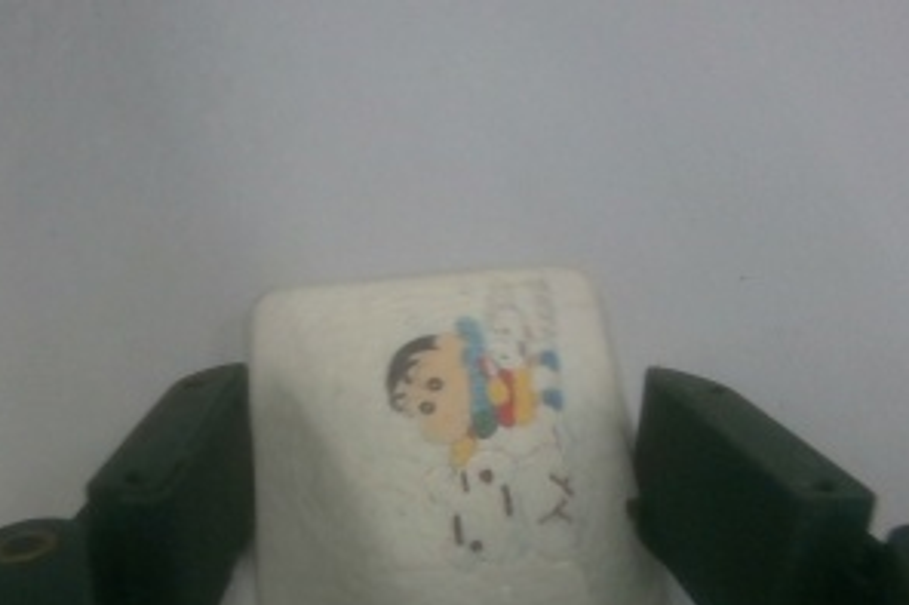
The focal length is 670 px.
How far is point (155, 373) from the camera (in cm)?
11.1
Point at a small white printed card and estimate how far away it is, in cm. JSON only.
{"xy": [440, 422], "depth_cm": 10.4}
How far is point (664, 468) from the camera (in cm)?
8.3
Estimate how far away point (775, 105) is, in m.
0.13
